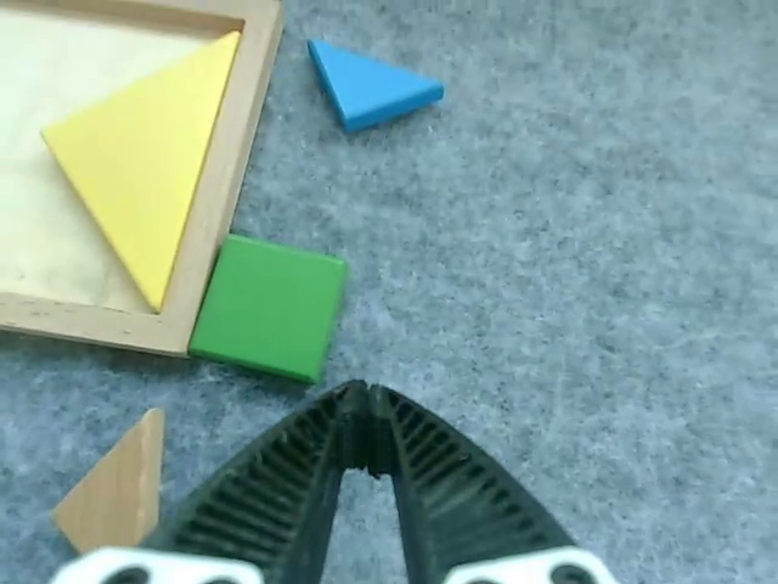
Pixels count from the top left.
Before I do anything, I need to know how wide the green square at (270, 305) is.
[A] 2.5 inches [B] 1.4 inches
B
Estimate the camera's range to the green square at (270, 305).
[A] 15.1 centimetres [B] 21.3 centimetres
A
